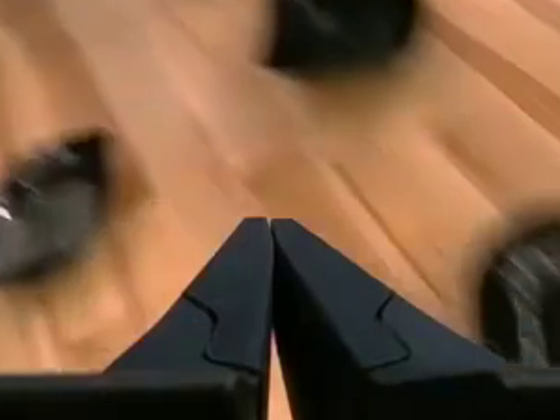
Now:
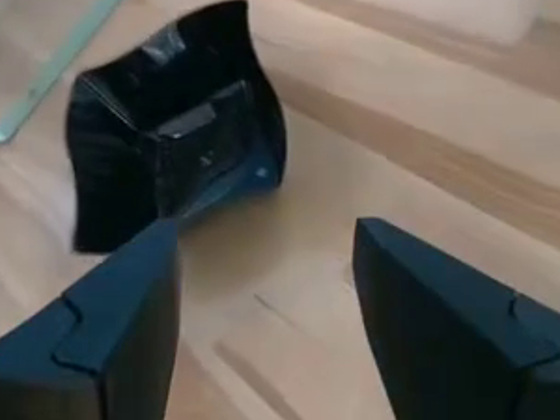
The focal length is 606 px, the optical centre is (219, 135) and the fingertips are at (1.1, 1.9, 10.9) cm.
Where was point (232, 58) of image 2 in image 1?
out of view
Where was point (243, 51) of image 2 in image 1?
out of view
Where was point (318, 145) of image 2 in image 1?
[438, 57]
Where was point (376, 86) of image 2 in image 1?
[492, 31]
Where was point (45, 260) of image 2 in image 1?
[213, 81]
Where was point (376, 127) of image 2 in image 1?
[486, 58]
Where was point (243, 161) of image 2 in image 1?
[373, 48]
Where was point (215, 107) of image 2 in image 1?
[367, 9]
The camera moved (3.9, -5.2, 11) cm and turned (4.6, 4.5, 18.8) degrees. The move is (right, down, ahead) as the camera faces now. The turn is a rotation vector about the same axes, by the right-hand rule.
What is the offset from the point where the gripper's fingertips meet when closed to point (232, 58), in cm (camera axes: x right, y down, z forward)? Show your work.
Match in image 1: out of view, so can't triangulate
Depth ~ 23.6 cm
Right of the camera = (x - centre x) * depth / focal length = (232 - 219) * 23.6 / 606 = 0.5 cm
Down from the camera = (y - centre y) * depth / focal length = (58 - 135) * 23.6 / 606 = -3.0 cm
Offset = (right, down, depth) - fingertips = (0.5, -3.0, 23.6) - (1.1, 1.9, 10.9) = (-0.6, -4.9, 12.7) cm
Between the fingers? no
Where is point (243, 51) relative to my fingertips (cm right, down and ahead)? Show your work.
Match in image 1: out of view, so can't triangulate
Depth ~ 23.4 cm
Right of the camera = (x - centre x) * depth / focal length = (243 - 219) * 23.4 / 606 = 0.9 cm
Down from the camera = (y - centre y) * depth / focal length = (51 - 135) * 23.4 / 606 = -3.2 cm
Offset = (right, down, depth) - fingertips = (0.9, -3.2, 23.4) - (1.1, 1.9, 10.9) = (-0.2, -5.1, 12.5) cm
Between the fingers? no
